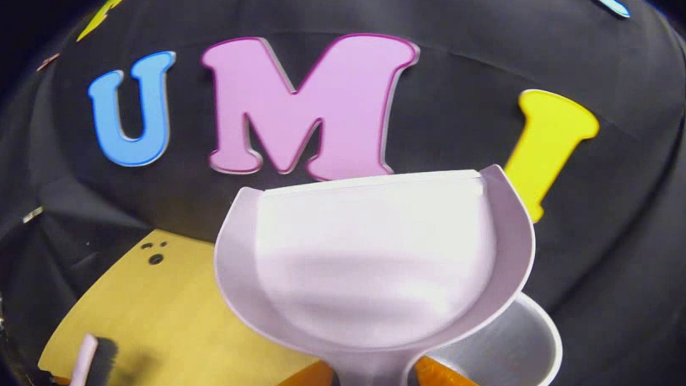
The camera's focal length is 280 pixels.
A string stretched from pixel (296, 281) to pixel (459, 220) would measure 12.3 centimetres.
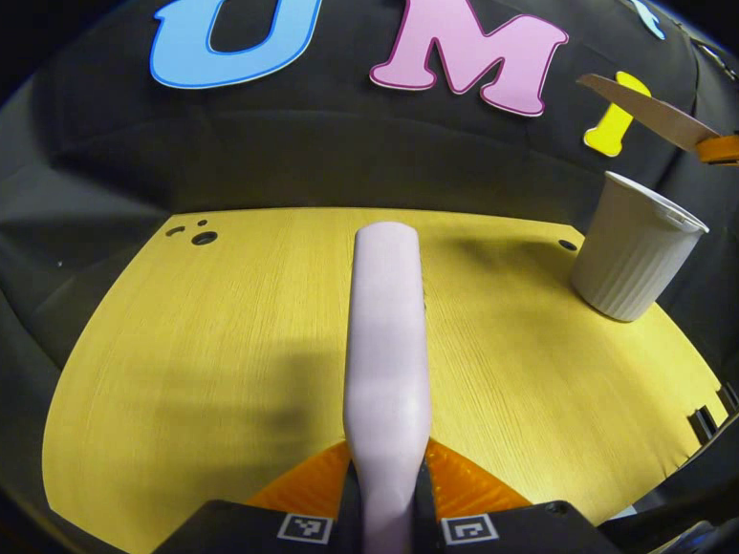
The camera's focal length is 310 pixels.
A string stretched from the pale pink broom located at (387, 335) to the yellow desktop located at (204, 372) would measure 27.4 centimetres.
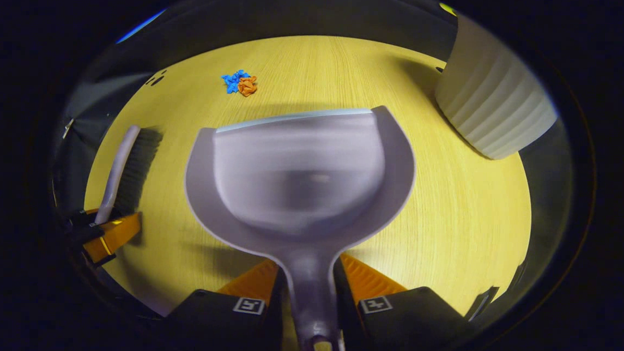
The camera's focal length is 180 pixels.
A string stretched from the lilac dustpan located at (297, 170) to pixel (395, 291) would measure 14.0 centimetres.
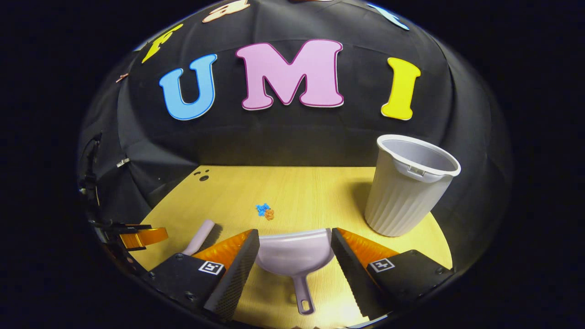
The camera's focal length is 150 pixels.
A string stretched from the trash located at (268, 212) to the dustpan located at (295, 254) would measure 17.5 centimetres.
